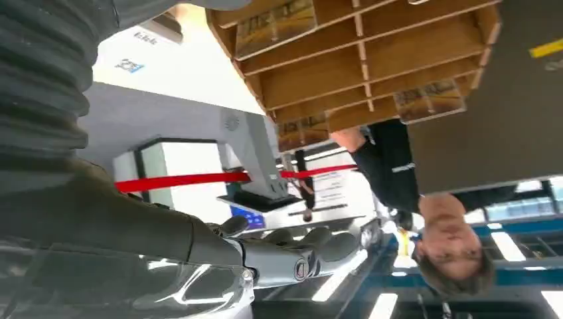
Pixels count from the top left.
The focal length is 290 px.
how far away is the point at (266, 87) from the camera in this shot ~339 mm.
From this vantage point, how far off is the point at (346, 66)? ~313 mm.
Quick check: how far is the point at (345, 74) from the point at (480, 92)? ~205 mm.
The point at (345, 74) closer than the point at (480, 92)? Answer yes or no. Yes.
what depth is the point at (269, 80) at ~340 mm.
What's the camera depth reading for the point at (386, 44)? ~306 mm.
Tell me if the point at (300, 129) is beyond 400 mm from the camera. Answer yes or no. No.
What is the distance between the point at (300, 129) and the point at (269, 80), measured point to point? ~69 mm.
